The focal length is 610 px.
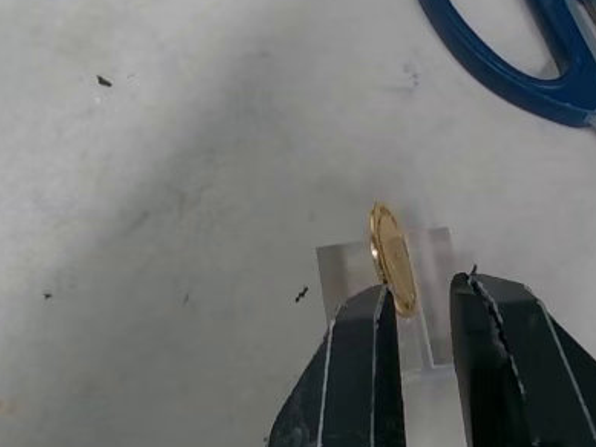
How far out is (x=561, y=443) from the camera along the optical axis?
0.189ft

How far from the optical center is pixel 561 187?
0.156 meters

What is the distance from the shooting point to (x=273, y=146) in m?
0.163

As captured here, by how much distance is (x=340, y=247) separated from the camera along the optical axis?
0.488 ft

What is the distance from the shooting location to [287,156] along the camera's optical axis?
0.161m

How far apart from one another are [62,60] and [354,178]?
0.282 ft

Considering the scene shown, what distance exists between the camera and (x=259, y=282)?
14.8 cm

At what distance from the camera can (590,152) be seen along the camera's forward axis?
0.525 ft

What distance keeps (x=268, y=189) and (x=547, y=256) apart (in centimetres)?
7.3

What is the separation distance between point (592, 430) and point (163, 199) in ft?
0.397

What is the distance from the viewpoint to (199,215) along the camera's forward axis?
0.155m

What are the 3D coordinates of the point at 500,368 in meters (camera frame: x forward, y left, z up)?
(0.069, -0.024, -0.017)

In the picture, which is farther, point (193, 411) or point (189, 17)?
point (189, 17)

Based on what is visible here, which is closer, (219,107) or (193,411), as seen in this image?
(193,411)

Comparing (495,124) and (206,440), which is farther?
(495,124)

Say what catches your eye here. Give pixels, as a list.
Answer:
- small clear holder (417, 340)

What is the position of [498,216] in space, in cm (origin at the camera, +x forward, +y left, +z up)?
(15.3, -5.2, 0.2)

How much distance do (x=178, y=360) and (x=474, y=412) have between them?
8.5 centimetres
